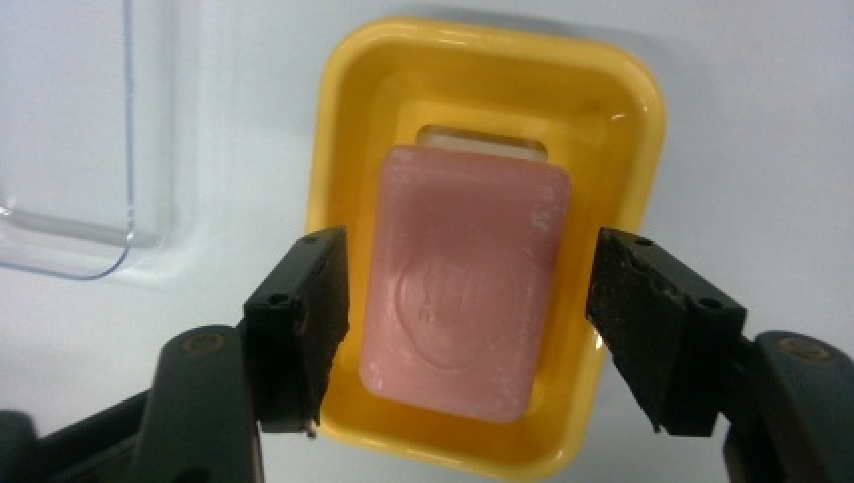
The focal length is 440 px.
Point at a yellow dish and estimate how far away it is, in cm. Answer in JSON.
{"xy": [552, 91], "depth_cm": 12.5}
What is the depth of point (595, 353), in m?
0.125
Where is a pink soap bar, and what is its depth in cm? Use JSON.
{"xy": [472, 206], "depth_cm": 11.1}
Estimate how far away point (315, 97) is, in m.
0.157
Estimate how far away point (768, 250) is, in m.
0.147
